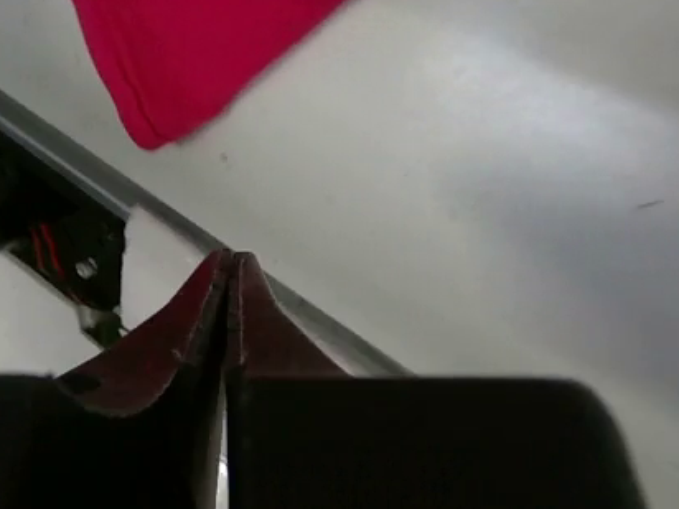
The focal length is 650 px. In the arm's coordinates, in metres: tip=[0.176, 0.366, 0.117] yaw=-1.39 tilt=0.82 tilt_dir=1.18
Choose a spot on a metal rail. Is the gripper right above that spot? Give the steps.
Metal rail: at (94, 182)
Going straight down, the gripper lands at: (436, 147)
Error right in the image ≈ -0.195 m
Error up in the image ≈ -0.074 m
Image right, in the arm's axes = (cos(yaw), sin(yaw)) = (cos(-1.39), sin(-1.39)) = (0.180, -0.984)
Image up, in the arm's axes = (-sin(yaw), cos(yaw)) = (0.984, 0.180)
Move = error right × image right + error up × image up = -0.195 × (0.180, -0.984) + (-0.074) × (0.984, 0.180) = (-0.108, 0.179) m
Goal = tip + move = (0.176, 0.366) + (-0.108, 0.179) = (0.068, 0.545) m
Distance to move = √((-0.108)² + 0.179²) = 0.209 m
Lined up (within 0.02 m)? 0.209 ≥ 0.02, so no
